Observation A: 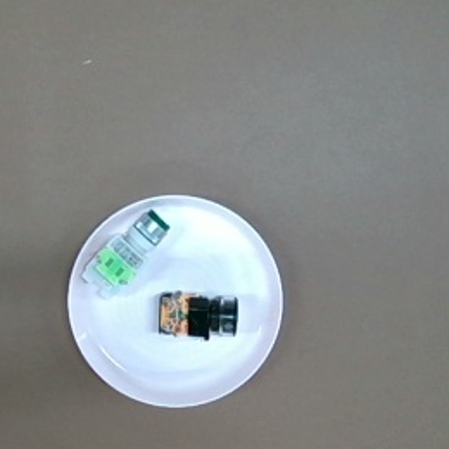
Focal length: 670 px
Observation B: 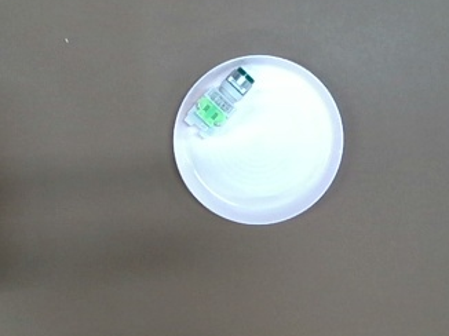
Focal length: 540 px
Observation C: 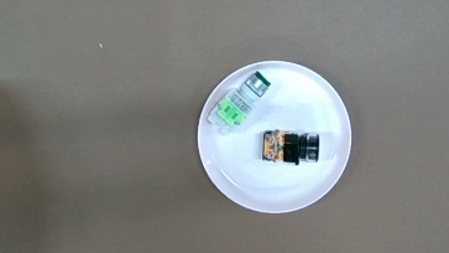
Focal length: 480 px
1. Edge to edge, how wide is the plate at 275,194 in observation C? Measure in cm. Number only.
18.8
